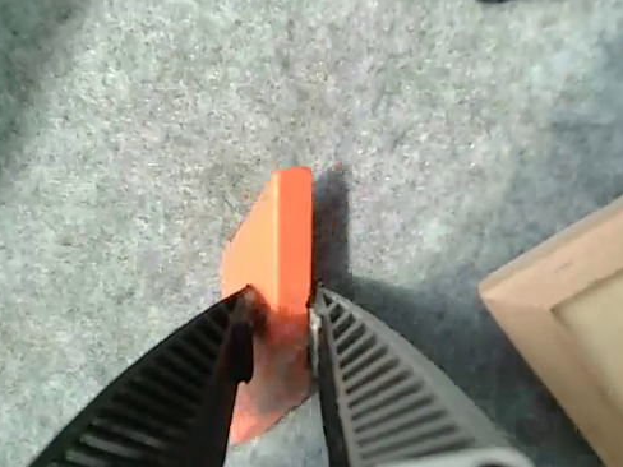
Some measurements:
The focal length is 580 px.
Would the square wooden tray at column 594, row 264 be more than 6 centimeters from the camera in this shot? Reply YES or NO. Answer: YES
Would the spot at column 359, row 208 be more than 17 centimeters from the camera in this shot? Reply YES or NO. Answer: NO
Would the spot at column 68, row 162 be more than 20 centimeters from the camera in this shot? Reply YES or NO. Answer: NO
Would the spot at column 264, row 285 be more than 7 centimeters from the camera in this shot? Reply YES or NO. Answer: YES
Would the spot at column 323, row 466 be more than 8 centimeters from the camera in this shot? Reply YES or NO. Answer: YES
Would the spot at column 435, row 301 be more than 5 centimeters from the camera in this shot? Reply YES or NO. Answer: YES
